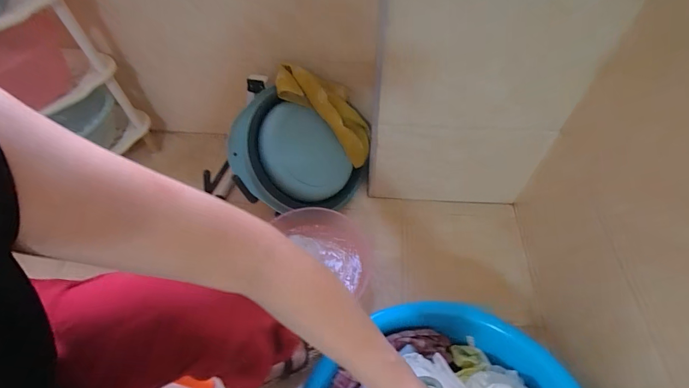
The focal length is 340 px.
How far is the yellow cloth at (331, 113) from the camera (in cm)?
90.2
